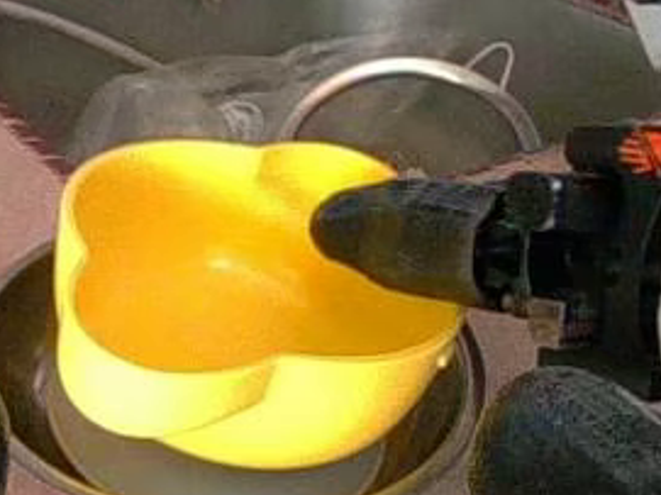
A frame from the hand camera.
> Check which of point [20, 47] and point [279, 430] is farther from the camera.
point [20, 47]
> Measure the spot seen at [225, 493] to point [610, 164], straight line. A rough figure will do. Spell it out.
twelve centimetres
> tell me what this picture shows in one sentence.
a black gripper reaches over the rim of a yellow, flower-shaped bowl that sits on a dark round pan-like dish.
> How far away from the viewer does the spot seen at [225, 493] sit? A rough figure will do. Spell it out.
twenty-five centimetres
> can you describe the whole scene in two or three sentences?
a bright yellow bowl with a wavy, petal-like rim sits over a dark round dish, and it looks empty. a black robotic gripper comes in from the right, with one finger reaching inside the bowl. behind it there's a shiny metal ring-shaped rim and what looks like some clear plastic.
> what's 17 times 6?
it's 102
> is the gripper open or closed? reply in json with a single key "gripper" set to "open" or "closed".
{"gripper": "open"}
